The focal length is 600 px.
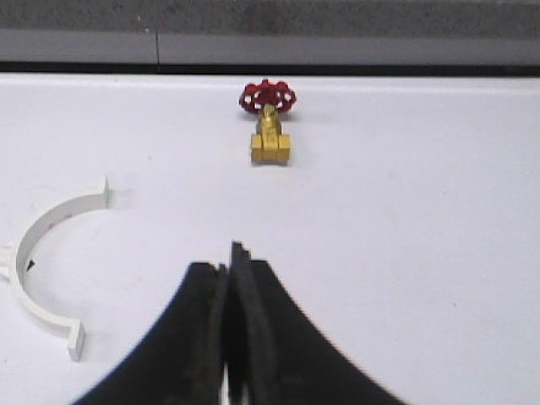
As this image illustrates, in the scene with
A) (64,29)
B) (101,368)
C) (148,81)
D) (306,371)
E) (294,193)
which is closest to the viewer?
(306,371)

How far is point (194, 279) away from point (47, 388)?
1.077ft

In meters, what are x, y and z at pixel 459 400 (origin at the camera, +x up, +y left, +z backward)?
(-0.128, -0.122, -0.412)

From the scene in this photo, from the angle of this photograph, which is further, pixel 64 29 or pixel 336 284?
pixel 64 29

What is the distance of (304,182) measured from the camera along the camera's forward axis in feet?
1.708

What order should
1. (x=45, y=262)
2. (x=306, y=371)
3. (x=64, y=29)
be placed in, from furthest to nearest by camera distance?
(x=64, y=29) > (x=45, y=262) > (x=306, y=371)

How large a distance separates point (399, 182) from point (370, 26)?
0.152m

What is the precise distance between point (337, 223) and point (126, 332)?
0.612 feet

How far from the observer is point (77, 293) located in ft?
1.448

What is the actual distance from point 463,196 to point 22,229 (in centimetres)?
35.8

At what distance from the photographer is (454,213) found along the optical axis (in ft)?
1.669

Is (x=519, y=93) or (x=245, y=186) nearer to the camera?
(x=245, y=186)

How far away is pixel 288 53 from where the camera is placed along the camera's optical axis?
0.590 meters

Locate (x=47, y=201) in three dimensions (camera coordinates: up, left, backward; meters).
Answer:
(0.001, 0.186, -0.491)

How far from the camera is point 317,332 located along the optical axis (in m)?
0.094

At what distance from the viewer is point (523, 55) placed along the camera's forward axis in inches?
23.93

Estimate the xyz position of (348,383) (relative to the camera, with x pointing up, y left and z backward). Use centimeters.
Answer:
(-2.3, -1.0, -7.9)

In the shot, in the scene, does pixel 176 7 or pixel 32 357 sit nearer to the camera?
pixel 32 357

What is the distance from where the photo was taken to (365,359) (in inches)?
16.76

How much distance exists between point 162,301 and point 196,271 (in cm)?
33.2

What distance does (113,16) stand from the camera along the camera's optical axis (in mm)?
538

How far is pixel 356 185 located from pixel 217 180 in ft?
0.393

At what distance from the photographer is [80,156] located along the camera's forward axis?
0.522 m
